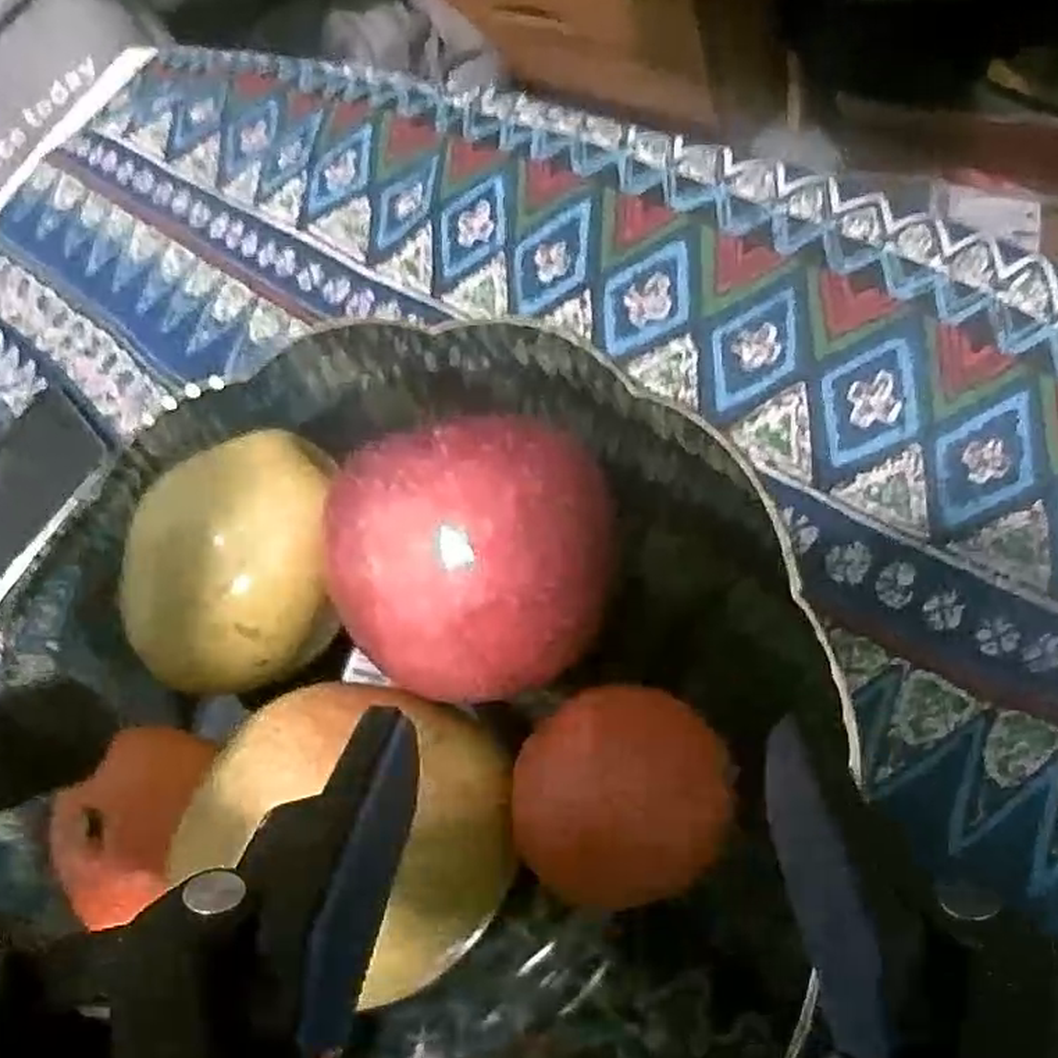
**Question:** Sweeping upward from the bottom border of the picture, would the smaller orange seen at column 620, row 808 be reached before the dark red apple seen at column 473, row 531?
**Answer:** Yes.

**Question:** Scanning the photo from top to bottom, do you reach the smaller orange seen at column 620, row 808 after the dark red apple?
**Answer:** Yes.

